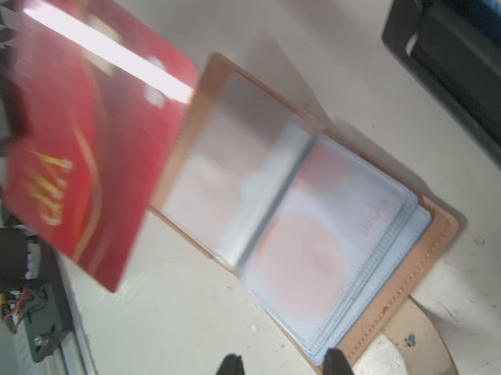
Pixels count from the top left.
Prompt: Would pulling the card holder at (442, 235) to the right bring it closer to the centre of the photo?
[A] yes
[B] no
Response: B

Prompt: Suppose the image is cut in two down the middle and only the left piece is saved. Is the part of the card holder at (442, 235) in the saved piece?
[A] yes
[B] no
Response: B

